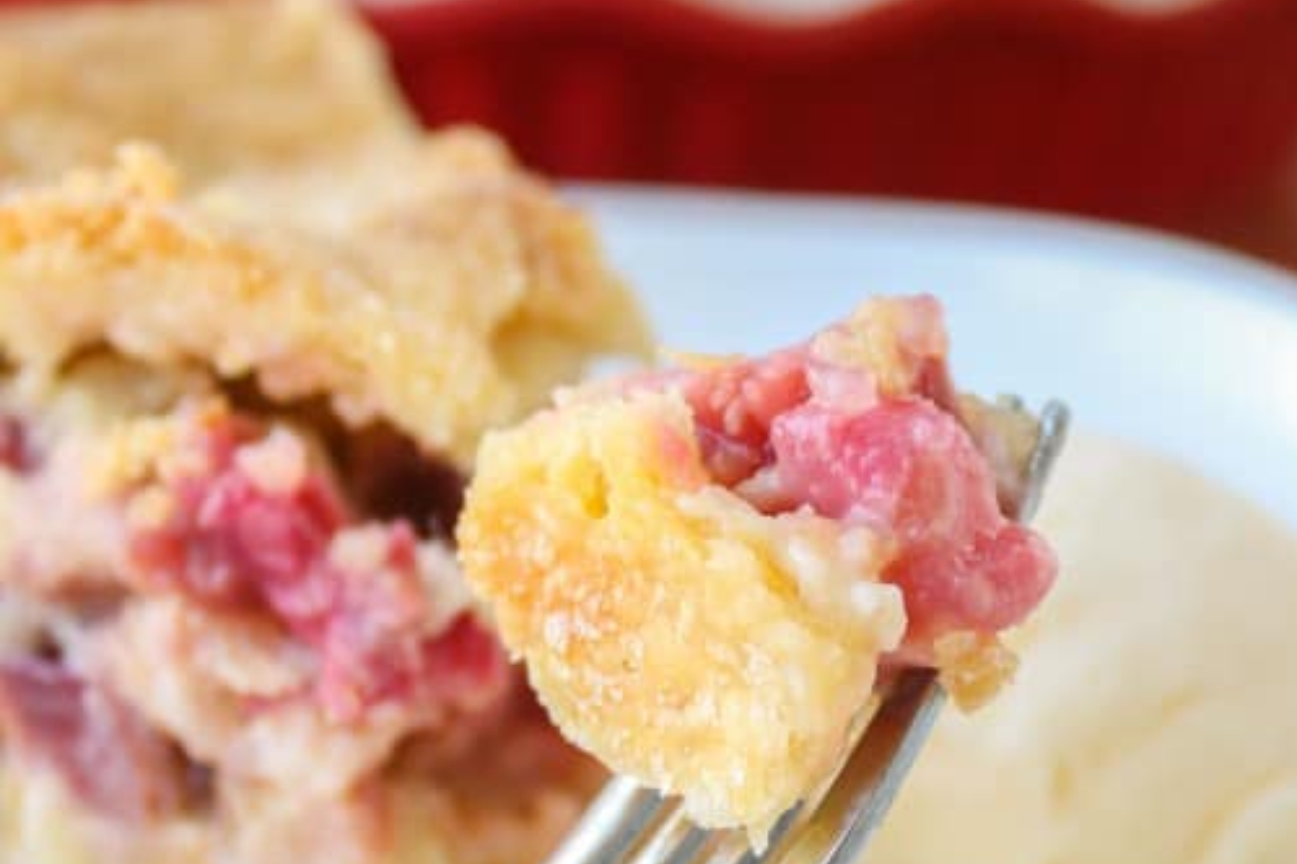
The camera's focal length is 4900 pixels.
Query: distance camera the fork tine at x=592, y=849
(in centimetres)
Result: 35.6 centimetres.
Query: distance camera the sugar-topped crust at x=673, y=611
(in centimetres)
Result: 33.7 centimetres.
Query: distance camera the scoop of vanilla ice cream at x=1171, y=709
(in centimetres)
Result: 41.0 centimetres.
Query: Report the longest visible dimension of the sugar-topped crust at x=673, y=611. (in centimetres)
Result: 3.2 centimetres.
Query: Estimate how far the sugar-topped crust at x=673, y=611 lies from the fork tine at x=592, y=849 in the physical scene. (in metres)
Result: 0.027 metres.
